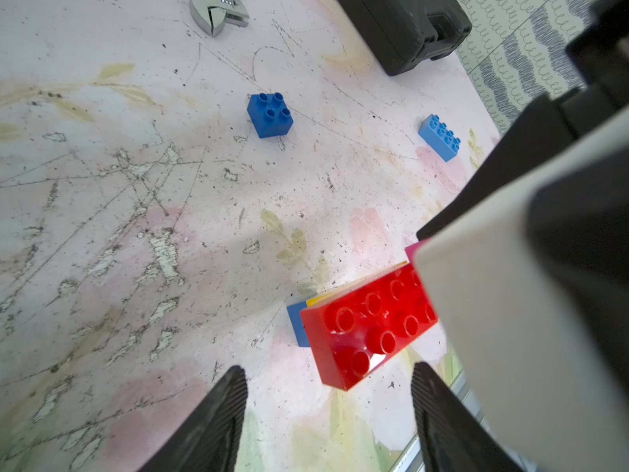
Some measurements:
Query: Along the approach axis only, how far from the fingertips to the blue brick seen at (268, 110) in mm? Answer in JSON.
Result: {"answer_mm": 201}
Query: Tell me how to nudge the arm so it's aiming right at the blue brick seen at (268, 110). Measure in mm. Answer in JSON. Count right and up as positive.
Result: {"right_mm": -56, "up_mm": 69}
